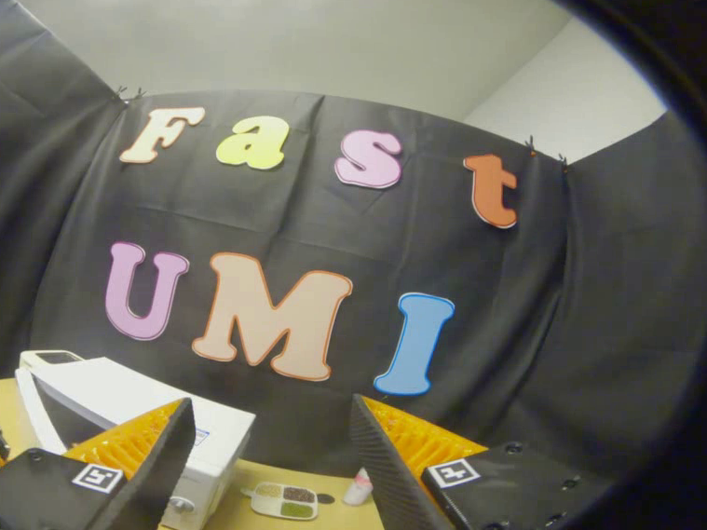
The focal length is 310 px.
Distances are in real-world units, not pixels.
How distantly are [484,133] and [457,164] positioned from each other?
0.24 m

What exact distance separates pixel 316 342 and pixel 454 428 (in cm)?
50.8

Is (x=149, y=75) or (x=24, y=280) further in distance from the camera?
(x=149, y=75)

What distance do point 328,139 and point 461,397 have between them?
0.92 meters

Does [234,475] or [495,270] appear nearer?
[234,475]

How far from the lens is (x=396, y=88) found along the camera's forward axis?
1731mm

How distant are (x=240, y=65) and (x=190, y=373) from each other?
1932mm

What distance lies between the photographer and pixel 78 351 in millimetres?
597

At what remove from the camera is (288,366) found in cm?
67.9

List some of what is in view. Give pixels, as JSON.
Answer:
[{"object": "food tray", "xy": [282, 501]}]

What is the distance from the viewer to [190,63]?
1.24 m

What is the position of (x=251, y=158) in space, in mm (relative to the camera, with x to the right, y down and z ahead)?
(-287, -366, 801)

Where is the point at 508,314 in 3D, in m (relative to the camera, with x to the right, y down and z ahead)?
(0.451, 0.146, 0.755)

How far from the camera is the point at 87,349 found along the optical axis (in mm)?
605

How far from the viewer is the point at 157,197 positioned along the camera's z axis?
2.445ft

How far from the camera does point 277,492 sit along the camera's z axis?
50.7cm

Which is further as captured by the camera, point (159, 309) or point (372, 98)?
point (372, 98)

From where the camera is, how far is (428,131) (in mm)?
880
